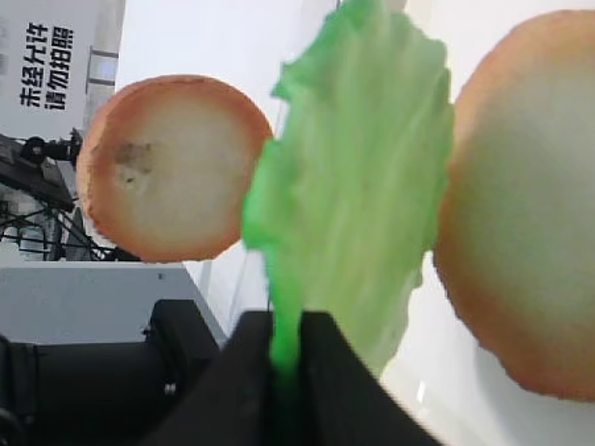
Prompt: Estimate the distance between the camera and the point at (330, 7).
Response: About 29.8 centimeters

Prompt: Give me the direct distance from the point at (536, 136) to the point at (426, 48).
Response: About 4.3 centimeters

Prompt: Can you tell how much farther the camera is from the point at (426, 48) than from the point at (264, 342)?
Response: About 4.5 centimeters

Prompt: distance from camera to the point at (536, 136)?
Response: About 16.9 centimeters

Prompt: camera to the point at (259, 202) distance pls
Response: About 10.1 centimeters

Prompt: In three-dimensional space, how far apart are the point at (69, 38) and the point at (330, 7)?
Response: About 229.1 centimeters

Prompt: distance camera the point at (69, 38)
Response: About 234.9 centimeters

